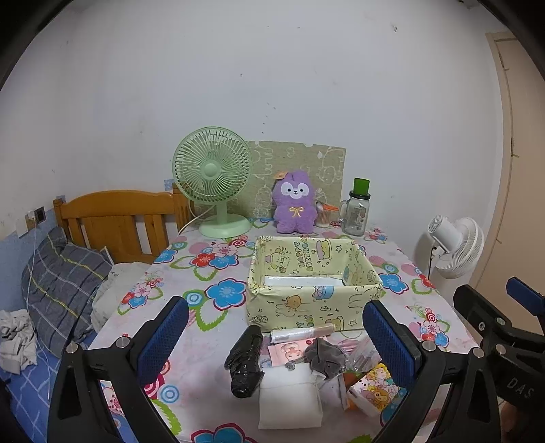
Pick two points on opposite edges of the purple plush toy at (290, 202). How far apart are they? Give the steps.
Physical span: about 13.0 cm
Edges: (275, 204), (315, 201)
Span in the image = sqrt((315 - 275)^2 + (204 - 201)^2) = 40 px
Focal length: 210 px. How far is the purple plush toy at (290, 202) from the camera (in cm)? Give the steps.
Depth = focal length * physical span / span in the image = 210 * 13.0 / 40 = 68.2 cm
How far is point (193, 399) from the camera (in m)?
0.19
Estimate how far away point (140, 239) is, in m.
0.81
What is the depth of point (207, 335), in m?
0.29
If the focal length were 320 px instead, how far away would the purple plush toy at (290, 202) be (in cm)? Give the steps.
Depth = focal length * physical span / span in the image = 320 * 13.0 / 40 = 104.0 cm
